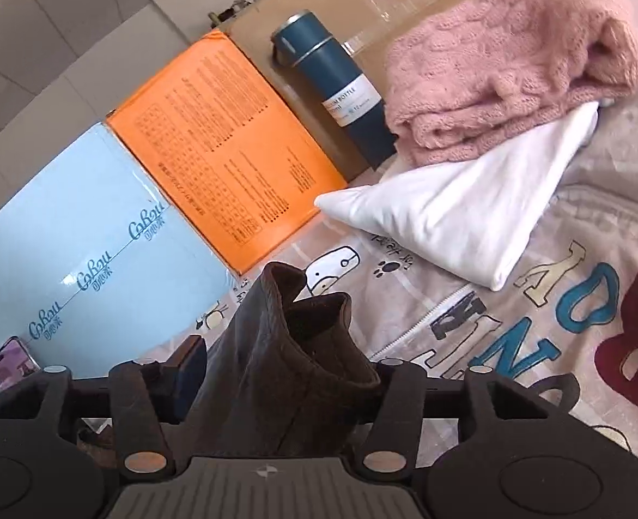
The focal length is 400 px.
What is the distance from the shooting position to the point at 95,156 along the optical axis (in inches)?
16.50

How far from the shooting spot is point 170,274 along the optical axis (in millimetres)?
467

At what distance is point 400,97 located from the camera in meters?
0.288

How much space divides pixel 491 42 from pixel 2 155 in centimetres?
449.8

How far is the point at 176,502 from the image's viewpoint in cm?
4.7

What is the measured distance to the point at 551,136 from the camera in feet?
0.721

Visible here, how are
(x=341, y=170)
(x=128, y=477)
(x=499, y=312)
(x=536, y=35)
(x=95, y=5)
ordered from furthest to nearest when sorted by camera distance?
(x=95, y=5) → (x=341, y=170) → (x=536, y=35) → (x=499, y=312) → (x=128, y=477)

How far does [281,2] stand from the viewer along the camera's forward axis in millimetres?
479

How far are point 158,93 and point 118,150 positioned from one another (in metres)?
0.102

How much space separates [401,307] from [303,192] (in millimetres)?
332

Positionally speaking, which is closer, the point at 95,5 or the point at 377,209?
the point at 377,209

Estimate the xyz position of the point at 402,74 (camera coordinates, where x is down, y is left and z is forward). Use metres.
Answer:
(-0.146, -0.070, 0.298)

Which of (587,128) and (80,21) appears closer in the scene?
(587,128)

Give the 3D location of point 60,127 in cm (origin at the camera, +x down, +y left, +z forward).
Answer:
(-133.4, 256.8, 334.6)

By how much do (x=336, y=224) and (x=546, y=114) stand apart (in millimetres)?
278

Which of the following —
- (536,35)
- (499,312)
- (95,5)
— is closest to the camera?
(499,312)

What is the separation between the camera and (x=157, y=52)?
3.540 metres

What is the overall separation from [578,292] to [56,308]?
1.602ft

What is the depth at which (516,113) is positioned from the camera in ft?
0.765

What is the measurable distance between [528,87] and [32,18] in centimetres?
336.5

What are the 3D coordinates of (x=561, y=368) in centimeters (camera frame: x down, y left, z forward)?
(4.3, -9.8, 13.7)

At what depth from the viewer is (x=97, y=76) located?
3.384 metres

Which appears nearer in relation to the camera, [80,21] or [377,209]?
[377,209]
